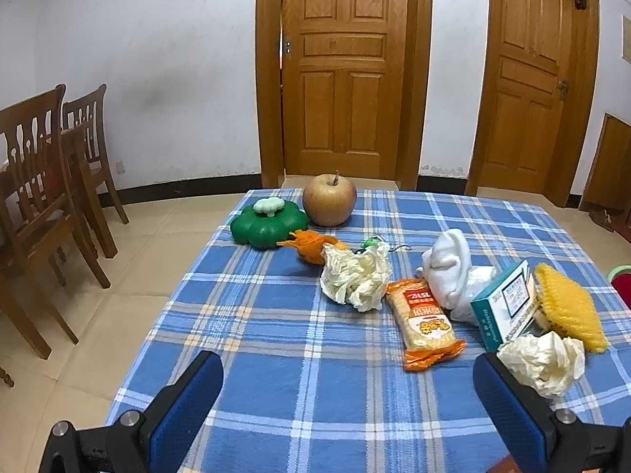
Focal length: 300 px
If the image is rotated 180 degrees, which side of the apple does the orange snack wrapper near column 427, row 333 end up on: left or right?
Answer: left
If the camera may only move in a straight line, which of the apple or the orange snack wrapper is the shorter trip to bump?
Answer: the orange snack wrapper
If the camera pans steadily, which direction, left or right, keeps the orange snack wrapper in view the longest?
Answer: right
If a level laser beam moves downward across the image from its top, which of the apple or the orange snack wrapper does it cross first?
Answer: the apple
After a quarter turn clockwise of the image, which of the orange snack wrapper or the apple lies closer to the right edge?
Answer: the apple
